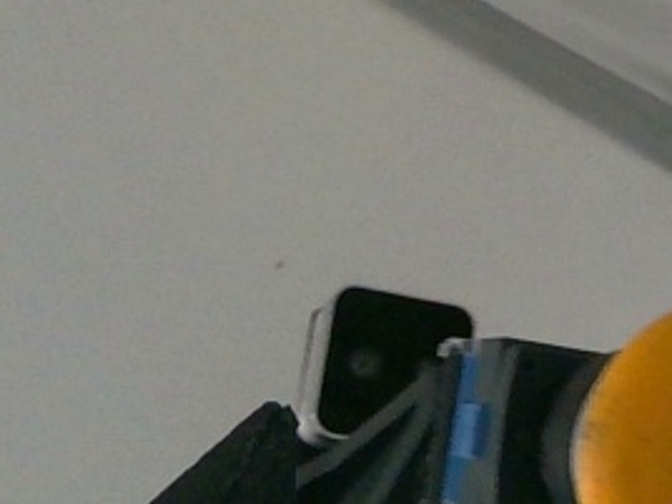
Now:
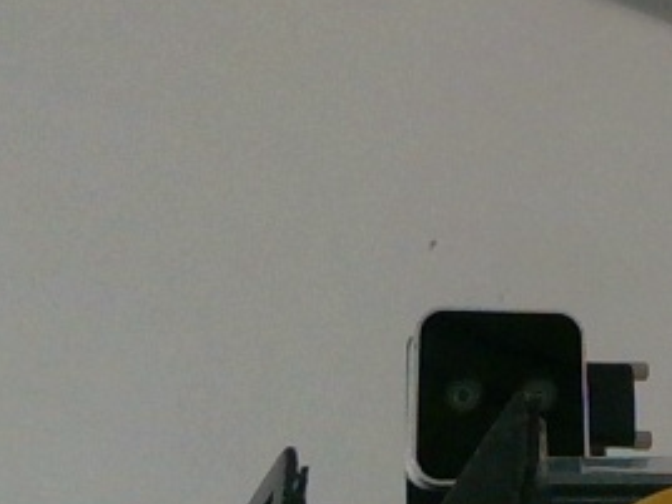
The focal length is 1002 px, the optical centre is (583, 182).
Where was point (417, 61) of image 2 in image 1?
[299, 89]
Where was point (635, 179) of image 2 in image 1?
[488, 233]
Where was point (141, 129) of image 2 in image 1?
[6, 106]
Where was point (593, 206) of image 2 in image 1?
[444, 252]
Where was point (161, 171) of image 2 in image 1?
[19, 151]
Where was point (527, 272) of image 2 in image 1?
hidden
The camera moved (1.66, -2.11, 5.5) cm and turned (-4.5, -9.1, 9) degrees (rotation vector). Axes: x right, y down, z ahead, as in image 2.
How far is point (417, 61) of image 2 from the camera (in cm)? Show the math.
Same point in image 1: (299, 89)
Lens distortion: small
Without the rotation = (299, 89) rotated by (4.5, 9.1, -9) degrees = (446, 46)
Shift in x = 446 − 417 = 29 px
Pixels from centre = 446 − 583 = -137 px
Depth = (focal length × move right − pixels from centre × move ahead) ÷ shift = (1002 × 1.66 − (-137) × 5.5) ÷ 29 = (1663.32 − (-753.5)) ÷ 29 = 2416.82 ÷ 29 = 83.3 cm
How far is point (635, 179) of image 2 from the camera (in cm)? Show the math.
Same point in image 1: (488, 233)
Lens distortion: small
Without the rotation = (488, 233) rotated by (4.5, 9.1, -9) degrees = (650, 156)
Shift in y = 156 − 179 = -23 px
Pixels from centre = 156 − 182 = -26 px
Depth = (focal length × move down − pixels from centre × move ahead) ÷ shift = (1002 × (-2.11) − (-26) × 5.5) ÷ (-23) = (-2114.22 − (-143)) ÷ (-23) = -1971.22 ÷ (-23) = 85.7 cm
